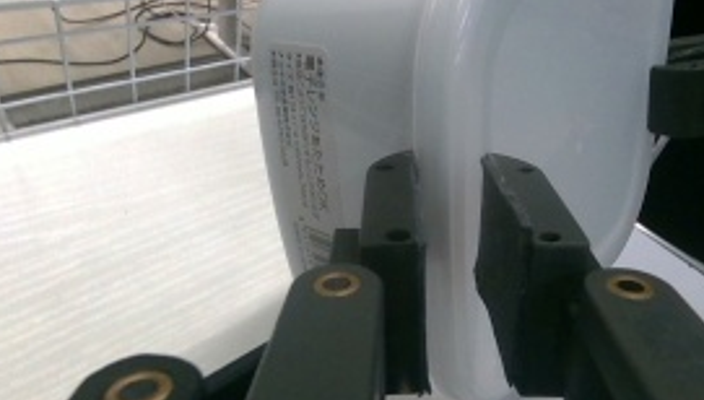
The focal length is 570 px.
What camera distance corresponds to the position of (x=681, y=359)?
5.7 centimetres

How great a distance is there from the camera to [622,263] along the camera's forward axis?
54.1 cm

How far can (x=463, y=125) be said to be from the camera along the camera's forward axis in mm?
115

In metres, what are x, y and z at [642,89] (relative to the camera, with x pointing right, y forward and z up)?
(0.102, 0.188, 0.039)

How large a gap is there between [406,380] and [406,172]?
3.9 cm

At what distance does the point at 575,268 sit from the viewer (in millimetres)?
78

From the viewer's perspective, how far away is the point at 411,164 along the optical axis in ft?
0.366

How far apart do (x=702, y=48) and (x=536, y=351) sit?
158 millimetres

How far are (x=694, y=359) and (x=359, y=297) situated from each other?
3.9cm

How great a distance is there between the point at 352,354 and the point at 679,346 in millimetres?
37

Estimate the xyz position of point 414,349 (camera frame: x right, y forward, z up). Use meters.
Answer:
(0.009, 0.082, -0.022)

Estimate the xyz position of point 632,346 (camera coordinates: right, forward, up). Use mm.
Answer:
(31, 59, -16)

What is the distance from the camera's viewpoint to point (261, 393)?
0.187ft

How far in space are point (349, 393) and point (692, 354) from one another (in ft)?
0.123

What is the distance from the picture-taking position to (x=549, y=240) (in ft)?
0.265

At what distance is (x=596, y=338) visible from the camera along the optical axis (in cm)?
6.5

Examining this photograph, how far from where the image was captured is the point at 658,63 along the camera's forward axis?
0.186 m
